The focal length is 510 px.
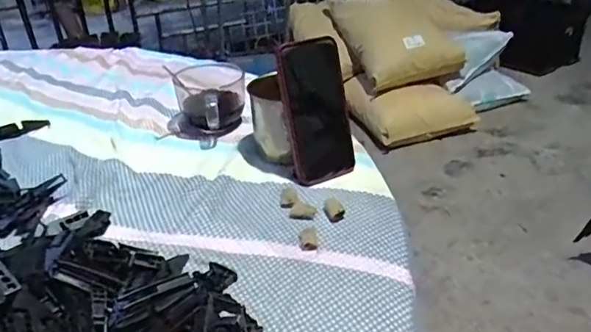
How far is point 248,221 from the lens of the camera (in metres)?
0.53

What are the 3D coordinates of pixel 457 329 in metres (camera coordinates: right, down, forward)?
(0.441, 0.445, 1.374)

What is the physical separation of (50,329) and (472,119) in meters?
2.26

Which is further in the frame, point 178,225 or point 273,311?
point 178,225

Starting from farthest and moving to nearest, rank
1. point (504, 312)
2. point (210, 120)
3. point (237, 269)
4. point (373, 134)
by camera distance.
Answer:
point (373, 134), point (504, 312), point (210, 120), point (237, 269)

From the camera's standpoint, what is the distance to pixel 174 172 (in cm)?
61.9

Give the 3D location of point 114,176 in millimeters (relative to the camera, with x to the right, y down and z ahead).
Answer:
(-215, 13, 599)

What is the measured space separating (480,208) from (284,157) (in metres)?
1.43

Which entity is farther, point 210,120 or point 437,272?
point 437,272

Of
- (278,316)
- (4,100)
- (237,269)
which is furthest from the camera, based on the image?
(4,100)

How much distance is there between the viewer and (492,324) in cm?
141.6

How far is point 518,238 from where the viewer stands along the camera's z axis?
5.729ft

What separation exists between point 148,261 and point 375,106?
206.2 centimetres

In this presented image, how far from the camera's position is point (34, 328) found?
35.8 cm

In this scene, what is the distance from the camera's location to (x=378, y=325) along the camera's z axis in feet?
1.37

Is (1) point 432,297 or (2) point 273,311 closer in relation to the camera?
(2) point 273,311

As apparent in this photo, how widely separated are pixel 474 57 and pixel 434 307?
1.61 meters

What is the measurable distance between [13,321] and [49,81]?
64.5 centimetres

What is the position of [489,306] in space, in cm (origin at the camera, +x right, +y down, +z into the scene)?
(58.0, 42.2, 151.4)

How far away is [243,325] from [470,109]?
7.015ft

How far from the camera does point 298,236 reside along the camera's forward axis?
0.50 m

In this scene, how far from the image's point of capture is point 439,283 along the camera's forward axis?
5.180 ft

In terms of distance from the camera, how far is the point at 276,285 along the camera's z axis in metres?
0.45
